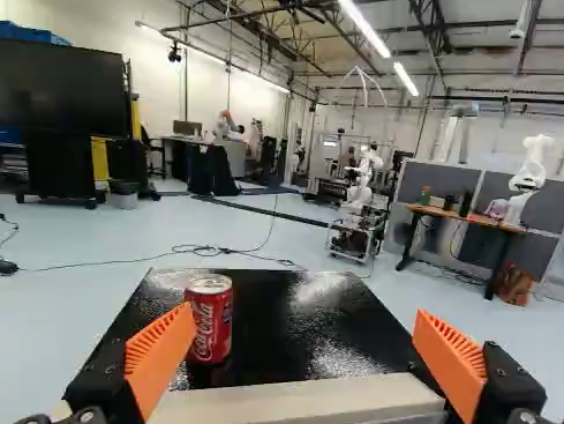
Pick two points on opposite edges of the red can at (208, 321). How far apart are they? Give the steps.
Real size ≈ 12.1 cm
Endpoints: (208, 275), (208, 364)
Apparent size = 364 − 275 = 89 px
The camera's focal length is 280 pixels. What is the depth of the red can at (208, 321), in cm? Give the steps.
Depth = focal length × real size / apparent size = 280 × 12.1 / 89 = 38.1 cm
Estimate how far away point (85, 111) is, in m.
3.057
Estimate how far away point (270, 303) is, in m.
0.538
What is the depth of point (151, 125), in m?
6.131
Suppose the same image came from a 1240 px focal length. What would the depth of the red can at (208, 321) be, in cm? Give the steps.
Depth = focal length × real size / apparent size = 1240 × 12.1 / 89 = 168.6 cm
